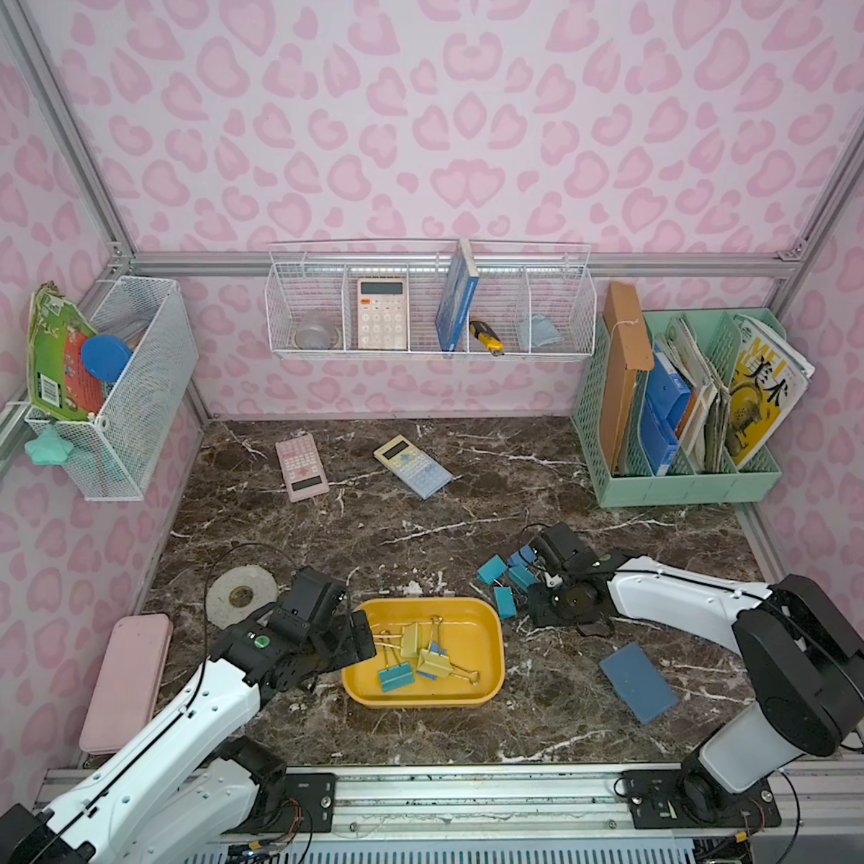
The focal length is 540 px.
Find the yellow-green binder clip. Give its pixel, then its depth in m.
(409, 641), 0.884 m
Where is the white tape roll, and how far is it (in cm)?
(235, 593), 95.4 cm
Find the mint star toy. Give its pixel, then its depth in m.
(47, 448), 0.635 m
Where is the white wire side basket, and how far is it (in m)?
(115, 455), 0.744 m
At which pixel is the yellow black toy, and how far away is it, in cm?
(488, 338), 95.1 cm
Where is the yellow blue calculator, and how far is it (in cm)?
(399, 453), 114.7 cm
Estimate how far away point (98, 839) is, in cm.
40.9
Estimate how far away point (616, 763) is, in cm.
78.8
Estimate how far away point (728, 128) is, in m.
0.828
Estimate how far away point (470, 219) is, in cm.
93.6
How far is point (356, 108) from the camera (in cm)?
80.9
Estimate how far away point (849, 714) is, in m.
0.450
